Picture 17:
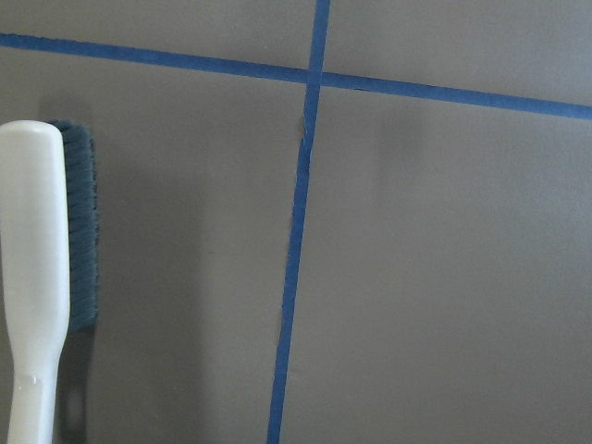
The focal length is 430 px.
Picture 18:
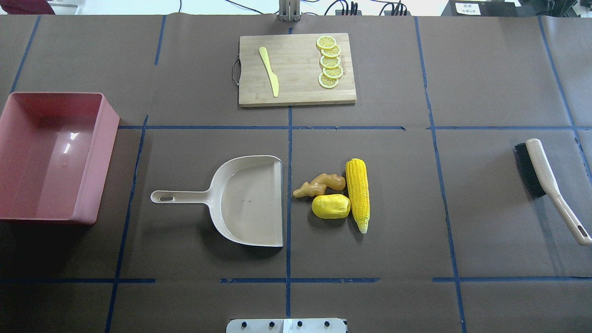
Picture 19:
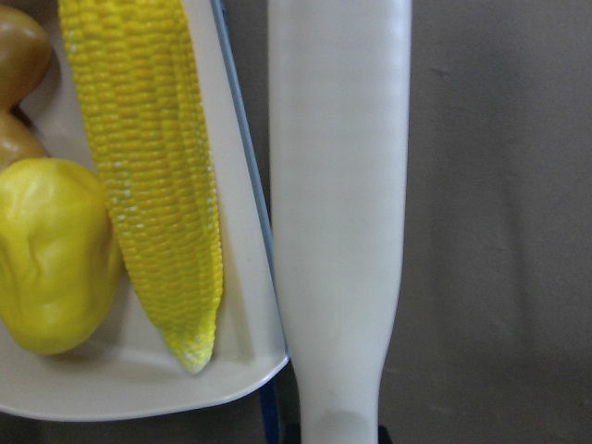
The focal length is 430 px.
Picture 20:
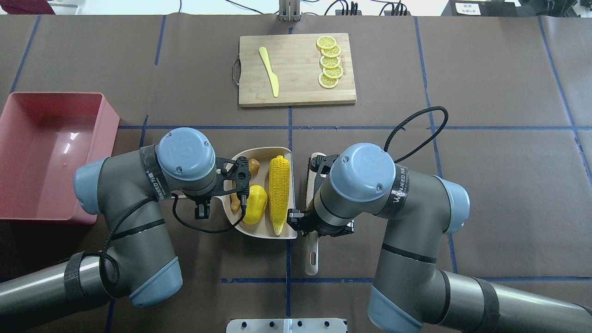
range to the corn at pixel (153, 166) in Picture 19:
165 millimeters.
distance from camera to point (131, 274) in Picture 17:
324 millimeters.
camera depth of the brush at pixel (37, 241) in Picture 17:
267 millimeters.
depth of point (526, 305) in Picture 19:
220 millimeters.
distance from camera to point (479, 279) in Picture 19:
222 millimeters.
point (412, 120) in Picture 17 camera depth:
324 millimeters.
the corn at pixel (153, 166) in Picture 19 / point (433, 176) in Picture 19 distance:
137 millimeters.
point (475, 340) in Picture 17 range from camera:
344 millimeters.
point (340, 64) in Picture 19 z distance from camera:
101 millimeters.
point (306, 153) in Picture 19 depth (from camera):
106 millimeters.
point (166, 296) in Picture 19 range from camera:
195 millimeters.
